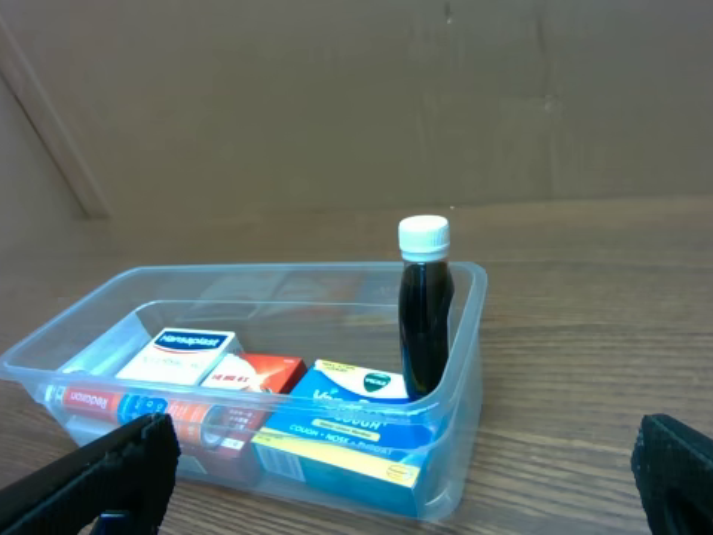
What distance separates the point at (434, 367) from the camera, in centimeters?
I'd estimate 29.1 centimeters.
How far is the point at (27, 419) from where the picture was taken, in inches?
Somewhere near 17.8 inches.
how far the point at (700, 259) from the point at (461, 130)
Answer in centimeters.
That's roughly 30.5 centimeters.
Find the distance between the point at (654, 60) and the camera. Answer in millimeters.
Maybe 468 millimeters.
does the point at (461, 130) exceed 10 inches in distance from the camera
yes
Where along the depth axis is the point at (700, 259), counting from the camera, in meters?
That's 0.411 meters.
